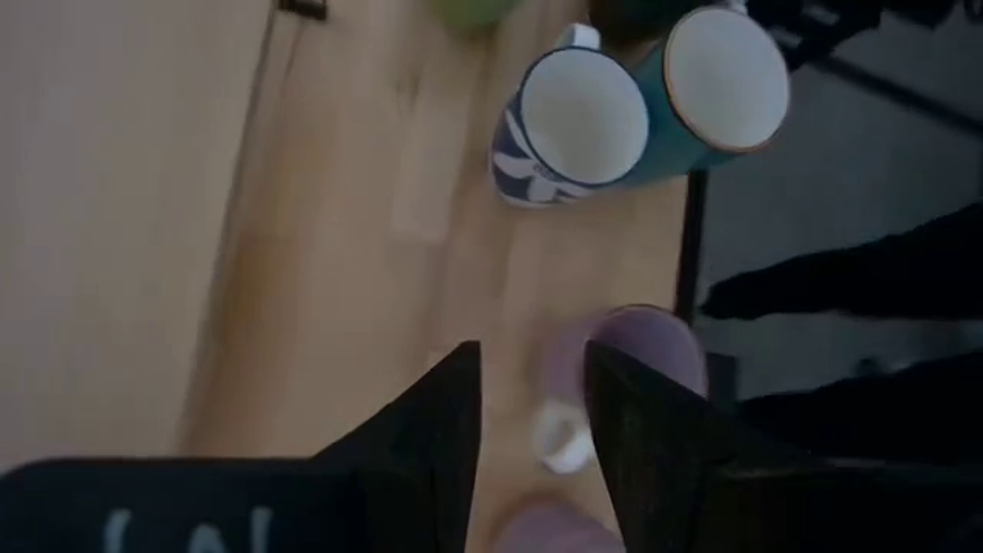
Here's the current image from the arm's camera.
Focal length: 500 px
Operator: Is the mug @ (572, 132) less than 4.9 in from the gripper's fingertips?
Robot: no
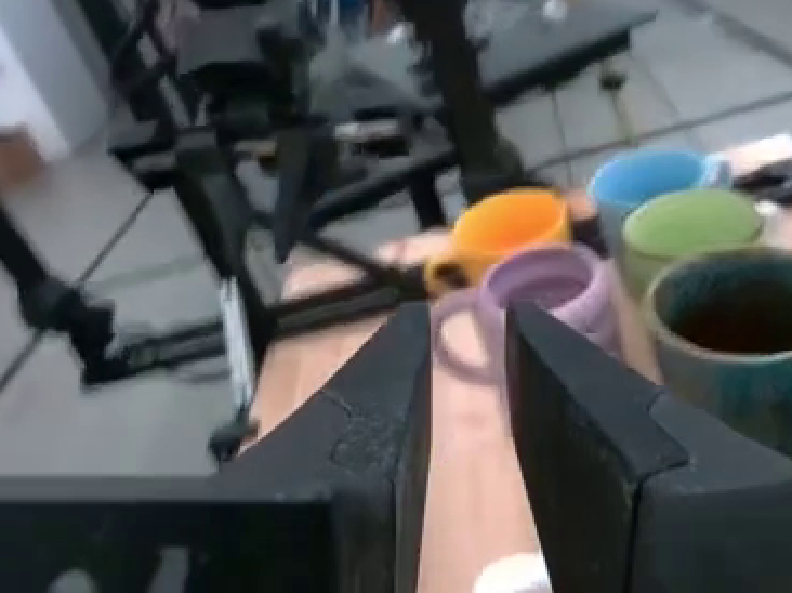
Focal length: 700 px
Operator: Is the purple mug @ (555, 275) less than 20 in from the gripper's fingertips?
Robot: yes
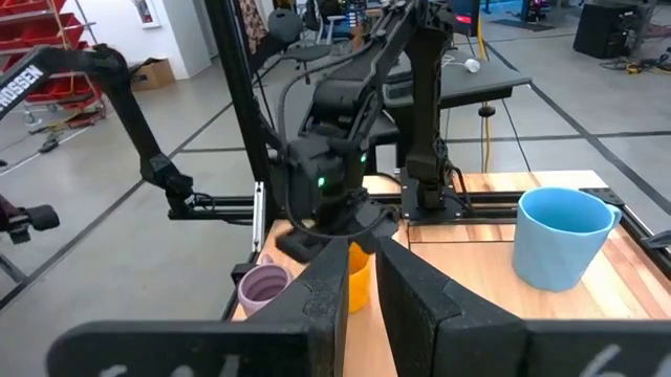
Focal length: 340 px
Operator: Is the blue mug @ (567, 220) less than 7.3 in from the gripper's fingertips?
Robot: no
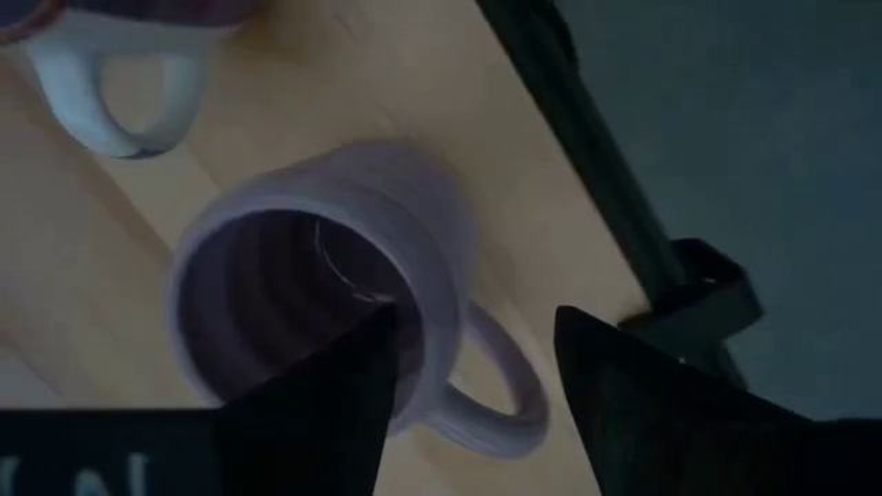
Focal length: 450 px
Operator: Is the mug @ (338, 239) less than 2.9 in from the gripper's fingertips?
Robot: no
